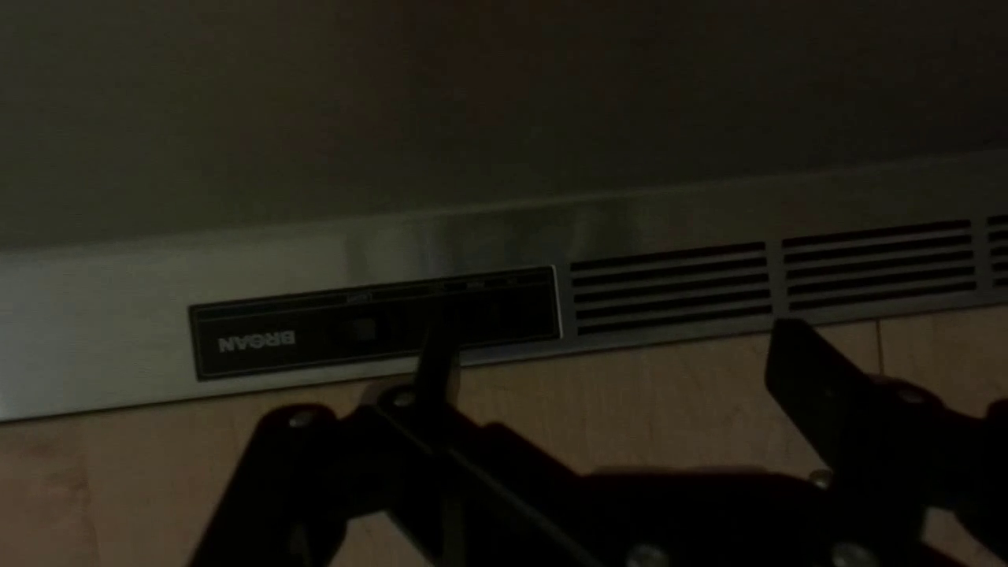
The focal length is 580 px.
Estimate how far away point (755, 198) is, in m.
0.23
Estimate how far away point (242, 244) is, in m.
0.22
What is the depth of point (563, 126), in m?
0.19
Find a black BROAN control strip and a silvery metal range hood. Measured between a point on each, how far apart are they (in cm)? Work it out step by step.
Black BROAN control strip: at (281, 333), depth ~ 22.8 cm
Silvery metal range hood: at (729, 156), depth ~ 21.8 cm
Offset in the image plane ~ 18.6 cm
Depth offset = 22.8 - 21.8 = 1.0 cm
Straight-line distance = sqrt(offset in the image plane**2 + depth offset**2) = sqrt(18.6**2 + 1.0**2) = 18.6 cm
